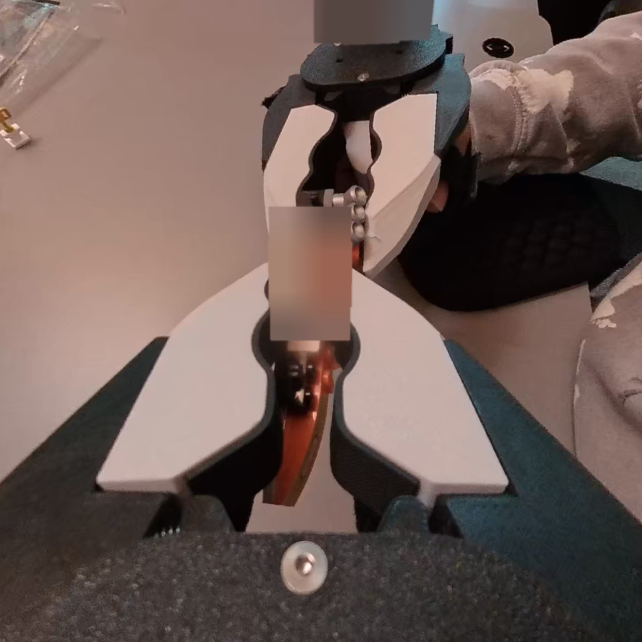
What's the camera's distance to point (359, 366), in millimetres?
Around 87 millimetres.
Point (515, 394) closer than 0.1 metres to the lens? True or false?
false
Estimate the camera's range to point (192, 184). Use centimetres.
Approximately 34.0 centimetres.
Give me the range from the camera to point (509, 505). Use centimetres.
6.3 centimetres from the camera.
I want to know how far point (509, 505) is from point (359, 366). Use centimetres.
3.7 centimetres or so.
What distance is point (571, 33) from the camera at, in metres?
That's 0.624 metres.
